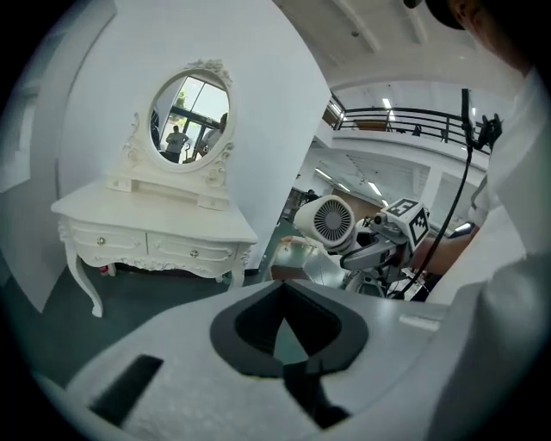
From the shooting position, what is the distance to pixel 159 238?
0.41 meters

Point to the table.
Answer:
(129,207)

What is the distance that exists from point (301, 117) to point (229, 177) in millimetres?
744

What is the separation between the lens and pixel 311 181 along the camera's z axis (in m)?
4.66

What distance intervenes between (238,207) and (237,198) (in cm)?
7.1

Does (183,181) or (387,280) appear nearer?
(387,280)

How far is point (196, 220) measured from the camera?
0.56 metres

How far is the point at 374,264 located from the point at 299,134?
42.41 inches

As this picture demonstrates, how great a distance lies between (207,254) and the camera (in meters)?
0.52

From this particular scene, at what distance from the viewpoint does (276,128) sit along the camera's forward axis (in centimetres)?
84.1

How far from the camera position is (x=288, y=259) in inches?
43.98

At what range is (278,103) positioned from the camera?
0.75 meters

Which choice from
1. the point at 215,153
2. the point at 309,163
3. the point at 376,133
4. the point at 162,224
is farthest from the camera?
the point at 309,163

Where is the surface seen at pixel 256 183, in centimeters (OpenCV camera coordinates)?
(-16.6, -27.8, 96.2)

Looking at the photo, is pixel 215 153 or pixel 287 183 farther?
pixel 287 183

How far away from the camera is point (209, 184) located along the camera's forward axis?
2.513ft

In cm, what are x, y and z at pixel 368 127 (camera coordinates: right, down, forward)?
(212.4, -214.3, 230.0)

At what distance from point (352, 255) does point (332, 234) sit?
0.218 ft
